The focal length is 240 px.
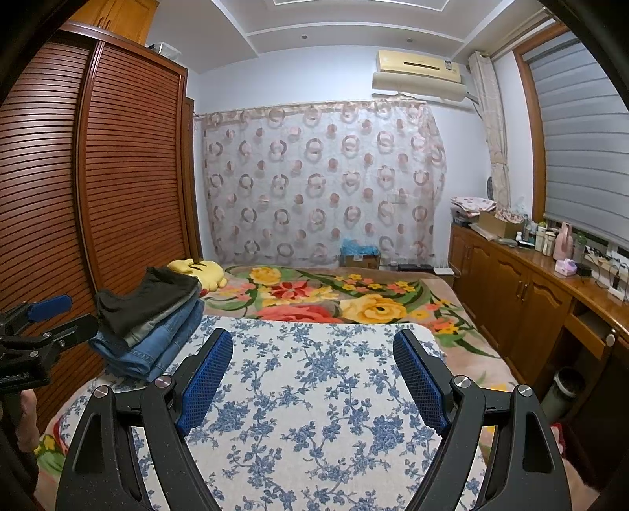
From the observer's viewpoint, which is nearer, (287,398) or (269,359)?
(287,398)

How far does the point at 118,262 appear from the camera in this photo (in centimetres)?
80.6

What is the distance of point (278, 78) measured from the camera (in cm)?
174.3

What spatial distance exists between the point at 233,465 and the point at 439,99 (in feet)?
8.432

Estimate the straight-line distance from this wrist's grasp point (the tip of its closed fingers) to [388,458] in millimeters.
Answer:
236

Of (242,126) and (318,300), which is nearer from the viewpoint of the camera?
(318,300)

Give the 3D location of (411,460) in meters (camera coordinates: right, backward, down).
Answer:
(0.122, -0.214, 0.234)

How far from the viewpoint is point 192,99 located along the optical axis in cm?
174.5

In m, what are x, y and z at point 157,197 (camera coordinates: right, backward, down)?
(-0.792, -1.045, -0.373)

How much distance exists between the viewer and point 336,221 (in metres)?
2.119

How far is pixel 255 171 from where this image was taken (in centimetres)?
206.8

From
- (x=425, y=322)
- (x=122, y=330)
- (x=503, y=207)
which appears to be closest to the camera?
(x=122, y=330)

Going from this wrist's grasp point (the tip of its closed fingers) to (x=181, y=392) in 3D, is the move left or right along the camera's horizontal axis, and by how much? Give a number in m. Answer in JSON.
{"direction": "left", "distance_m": 0.050}

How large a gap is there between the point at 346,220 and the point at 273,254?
0.751m

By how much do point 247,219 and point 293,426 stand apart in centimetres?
214.1

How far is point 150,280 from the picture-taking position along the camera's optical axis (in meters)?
0.487

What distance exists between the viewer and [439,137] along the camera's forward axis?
172.0 cm

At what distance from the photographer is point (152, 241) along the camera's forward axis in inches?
40.66

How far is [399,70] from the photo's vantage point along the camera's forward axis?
1460 mm

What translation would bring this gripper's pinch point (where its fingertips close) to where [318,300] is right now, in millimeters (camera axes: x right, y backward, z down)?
(31, -1050, 110)

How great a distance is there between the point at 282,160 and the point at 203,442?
2.130 m

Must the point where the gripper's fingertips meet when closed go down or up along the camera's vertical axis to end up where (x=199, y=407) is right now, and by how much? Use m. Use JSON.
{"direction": "down", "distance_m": 0.019}

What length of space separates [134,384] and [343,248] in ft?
6.339

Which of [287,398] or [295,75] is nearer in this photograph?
[287,398]

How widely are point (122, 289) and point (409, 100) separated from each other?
7.999 ft

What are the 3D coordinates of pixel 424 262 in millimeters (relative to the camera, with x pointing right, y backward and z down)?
(1022, -2077, -66)

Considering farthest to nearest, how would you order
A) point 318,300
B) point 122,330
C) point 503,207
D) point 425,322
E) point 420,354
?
1. point 503,207
2. point 318,300
3. point 425,322
4. point 122,330
5. point 420,354
